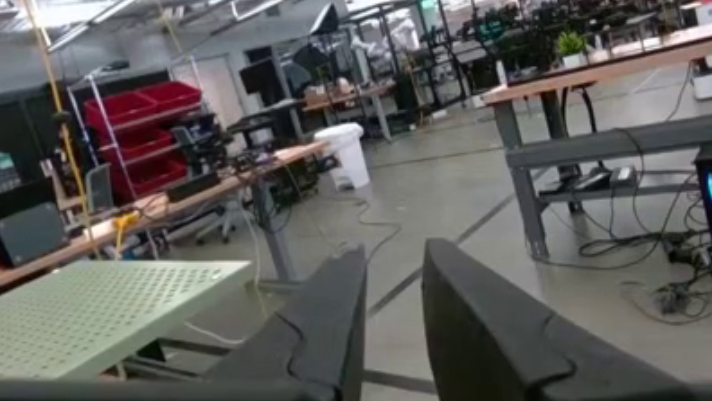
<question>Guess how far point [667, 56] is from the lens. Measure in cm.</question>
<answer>202.7 cm</answer>
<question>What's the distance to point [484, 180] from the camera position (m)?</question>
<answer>4.319 m</answer>
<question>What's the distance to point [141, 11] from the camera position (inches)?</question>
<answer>184.6 in</answer>
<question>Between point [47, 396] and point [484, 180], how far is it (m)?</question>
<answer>4.393 m</answer>
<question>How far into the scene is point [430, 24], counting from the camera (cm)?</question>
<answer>492.7 cm</answer>
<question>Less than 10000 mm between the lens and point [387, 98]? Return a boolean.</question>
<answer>true</answer>
